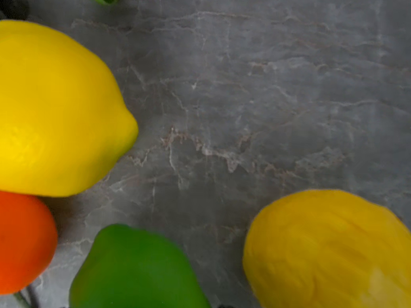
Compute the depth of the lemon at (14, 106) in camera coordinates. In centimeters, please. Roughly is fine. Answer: roughly 7 cm
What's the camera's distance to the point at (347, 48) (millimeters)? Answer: roughly 149 mm
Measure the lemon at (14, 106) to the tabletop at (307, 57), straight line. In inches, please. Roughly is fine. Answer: roughly 5 in
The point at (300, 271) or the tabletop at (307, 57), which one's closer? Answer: the point at (300, 271)
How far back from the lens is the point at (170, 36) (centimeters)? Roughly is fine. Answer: roughly 14 cm
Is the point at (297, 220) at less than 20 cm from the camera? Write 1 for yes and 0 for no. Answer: 1
